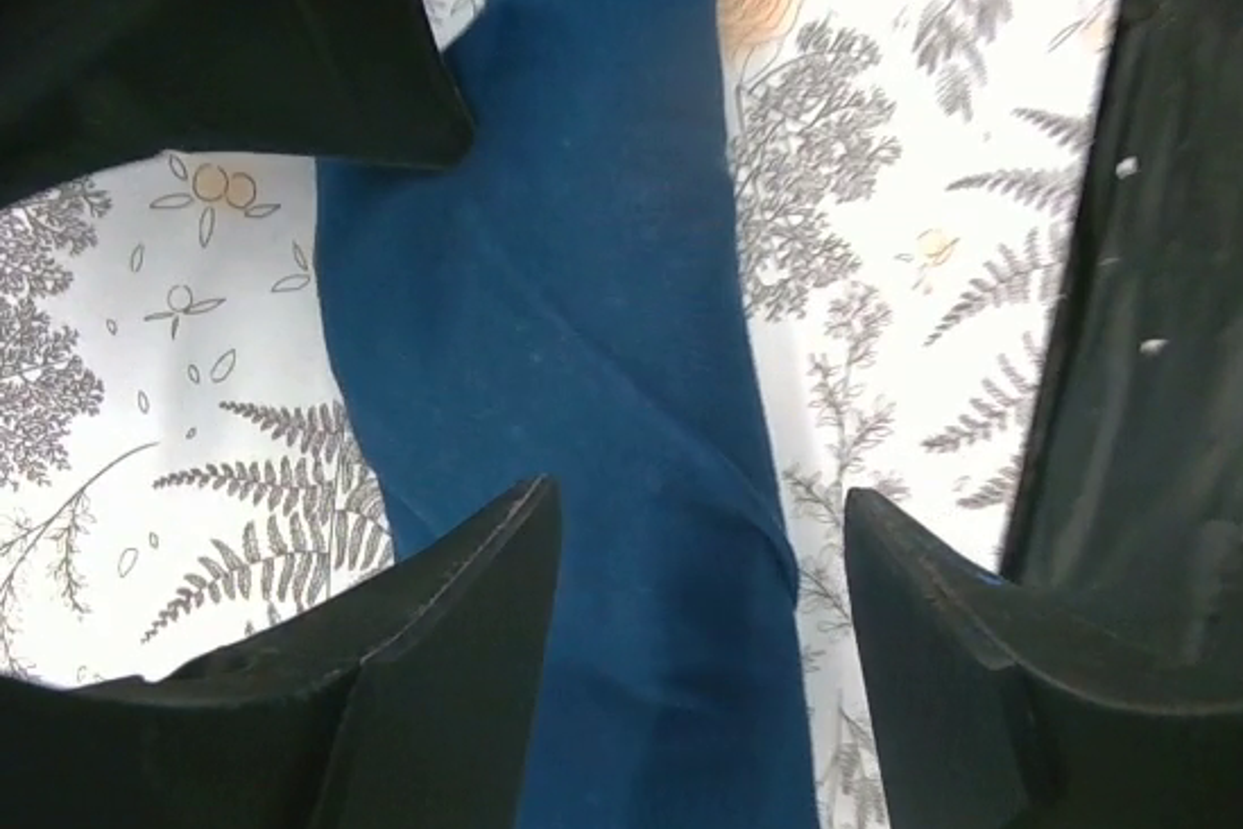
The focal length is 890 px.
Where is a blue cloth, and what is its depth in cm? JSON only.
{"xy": [535, 315], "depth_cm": 19.5}
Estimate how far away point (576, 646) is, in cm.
19.7
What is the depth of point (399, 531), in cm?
21.7
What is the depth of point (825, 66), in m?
0.24
